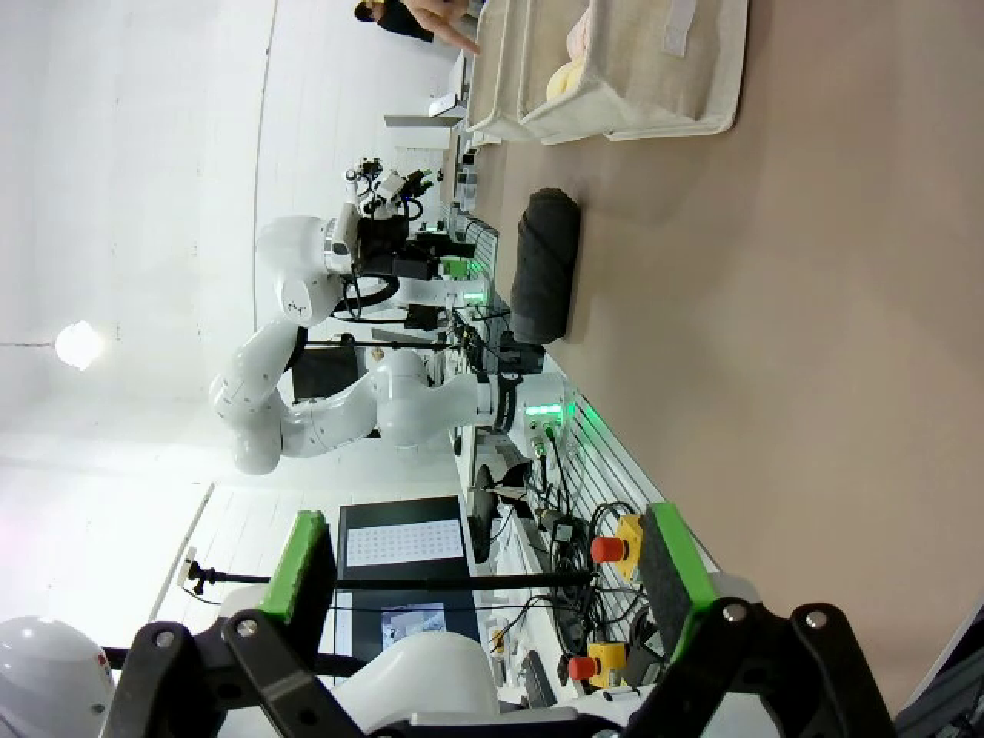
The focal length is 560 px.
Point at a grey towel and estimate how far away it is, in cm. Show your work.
Pixel: (546, 285)
Endpoints: (536, 344), (554, 188)
Size in the image = √((554 − 536)² + (344 − 188)²) = 157 px
Physical size ≈ 21.4 cm
Depth = focal length × physical size / size in the image = 560 × 21.4 / 157 = 76.3 cm
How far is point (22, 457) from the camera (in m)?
3.561
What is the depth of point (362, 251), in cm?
79.6
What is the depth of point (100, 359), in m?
4.462
